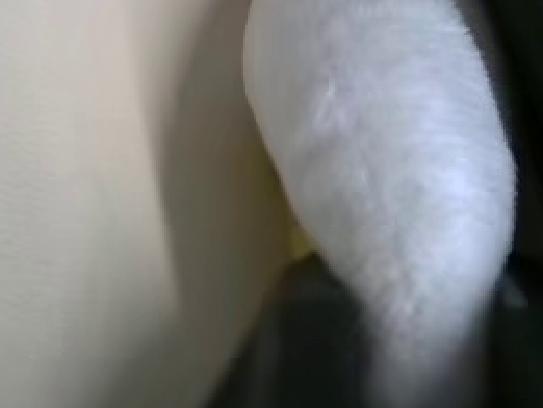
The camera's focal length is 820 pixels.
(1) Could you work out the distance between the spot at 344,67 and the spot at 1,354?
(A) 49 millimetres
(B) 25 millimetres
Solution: (A)
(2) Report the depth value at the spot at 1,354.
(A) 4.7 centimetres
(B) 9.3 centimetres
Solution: (B)
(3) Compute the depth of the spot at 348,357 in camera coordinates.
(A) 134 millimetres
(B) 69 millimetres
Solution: (B)
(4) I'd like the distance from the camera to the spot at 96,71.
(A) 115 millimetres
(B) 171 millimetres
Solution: (A)
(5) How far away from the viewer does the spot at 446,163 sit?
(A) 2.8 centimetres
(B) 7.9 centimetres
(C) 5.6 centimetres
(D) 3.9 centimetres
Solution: (B)
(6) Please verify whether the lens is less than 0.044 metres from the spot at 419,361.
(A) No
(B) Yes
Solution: (A)
